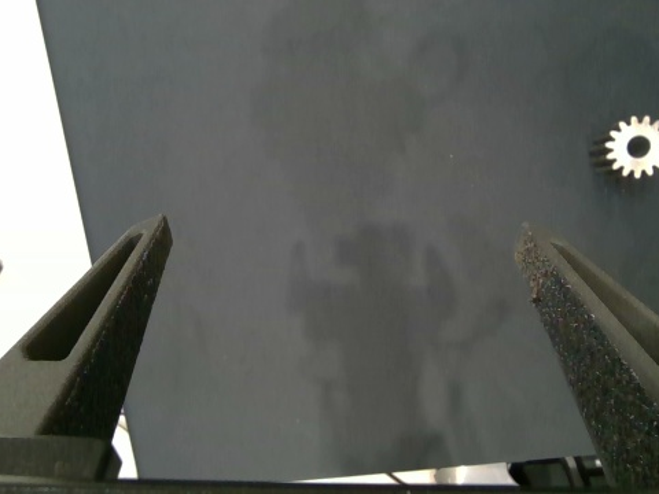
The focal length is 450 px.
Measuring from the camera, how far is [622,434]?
0.084 metres

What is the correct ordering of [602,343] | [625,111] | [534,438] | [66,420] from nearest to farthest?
[66,420] → [602,343] → [625,111] → [534,438]

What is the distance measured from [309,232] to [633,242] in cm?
24.7

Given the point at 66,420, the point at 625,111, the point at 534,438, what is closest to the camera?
the point at 66,420

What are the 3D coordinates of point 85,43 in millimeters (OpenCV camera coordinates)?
(-207, -173, 365)

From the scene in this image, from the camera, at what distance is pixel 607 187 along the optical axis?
0.344 metres

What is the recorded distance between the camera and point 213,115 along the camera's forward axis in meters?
0.362

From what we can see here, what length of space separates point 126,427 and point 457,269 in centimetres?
32.3

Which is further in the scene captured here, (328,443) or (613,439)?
(328,443)

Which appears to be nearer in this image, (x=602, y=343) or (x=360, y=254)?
(x=602, y=343)

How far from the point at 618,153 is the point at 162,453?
440 millimetres

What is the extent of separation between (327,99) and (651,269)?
0.916 ft

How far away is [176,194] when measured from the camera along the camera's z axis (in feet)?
1.218

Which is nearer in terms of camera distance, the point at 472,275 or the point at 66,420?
the point at 66,420

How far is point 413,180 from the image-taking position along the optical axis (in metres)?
0.356

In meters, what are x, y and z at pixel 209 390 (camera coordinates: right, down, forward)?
(-0.106, 0.126, 0.385)

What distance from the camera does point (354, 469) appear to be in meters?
0.381

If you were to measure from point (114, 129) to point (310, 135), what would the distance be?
0.554ft

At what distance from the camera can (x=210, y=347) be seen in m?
0.382

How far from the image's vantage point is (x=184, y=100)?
1.191ft

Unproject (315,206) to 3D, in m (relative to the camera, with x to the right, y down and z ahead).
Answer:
(-0.012, -0.033, 0.364)

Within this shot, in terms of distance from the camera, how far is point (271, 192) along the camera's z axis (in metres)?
0.365

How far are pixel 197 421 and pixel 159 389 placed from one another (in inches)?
1.74
